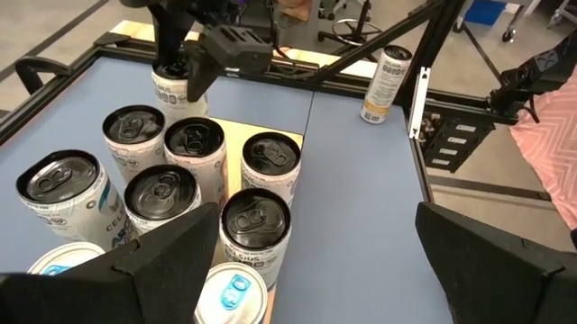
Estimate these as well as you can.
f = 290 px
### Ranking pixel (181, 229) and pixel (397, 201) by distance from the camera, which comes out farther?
pixel (397, 201)

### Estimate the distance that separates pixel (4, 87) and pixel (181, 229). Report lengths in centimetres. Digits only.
235.5

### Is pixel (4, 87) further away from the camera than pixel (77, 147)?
yes

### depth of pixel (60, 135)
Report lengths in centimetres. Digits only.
50.6

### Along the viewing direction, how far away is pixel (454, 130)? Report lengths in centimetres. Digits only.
74.6

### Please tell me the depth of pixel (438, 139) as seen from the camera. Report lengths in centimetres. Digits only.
77.0

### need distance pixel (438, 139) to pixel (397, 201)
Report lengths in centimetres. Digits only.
35.6

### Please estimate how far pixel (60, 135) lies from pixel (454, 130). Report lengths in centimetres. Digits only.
86.1

